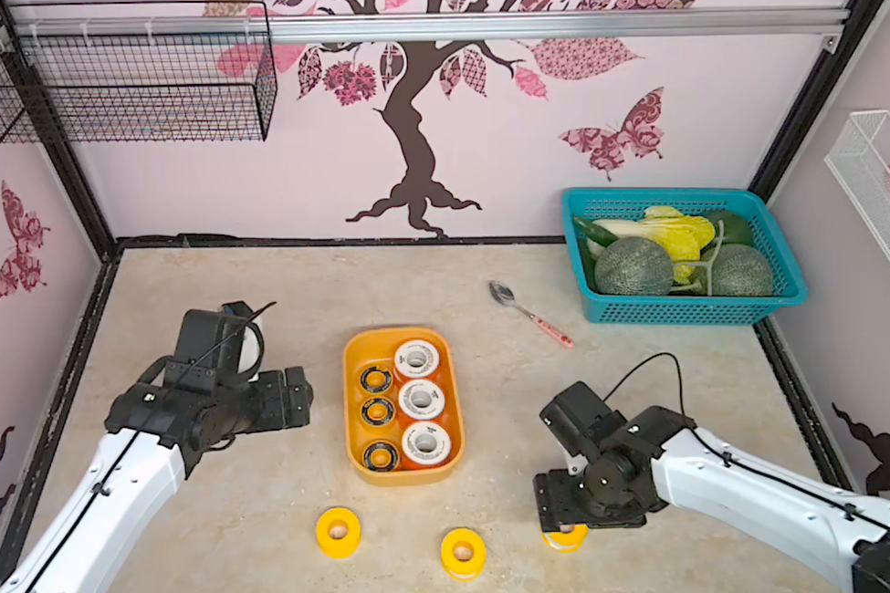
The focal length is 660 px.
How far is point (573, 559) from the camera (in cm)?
86.5
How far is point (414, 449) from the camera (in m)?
0.91
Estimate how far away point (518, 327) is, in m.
1.11
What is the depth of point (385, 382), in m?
1.02
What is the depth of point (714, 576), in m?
0.85
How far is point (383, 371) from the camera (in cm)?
103.0
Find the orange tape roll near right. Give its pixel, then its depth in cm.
(424, 443), 92.9 cm
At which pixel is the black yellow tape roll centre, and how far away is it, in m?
(383, 455), 0.946 m
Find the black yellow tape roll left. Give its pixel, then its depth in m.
(377, 412), 1.002 m
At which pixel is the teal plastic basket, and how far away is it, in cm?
(640, 254), 102.7 cm
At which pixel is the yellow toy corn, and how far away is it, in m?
(685, 238), 1.109 m
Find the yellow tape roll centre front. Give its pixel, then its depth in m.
(471, 568), 0.848 m
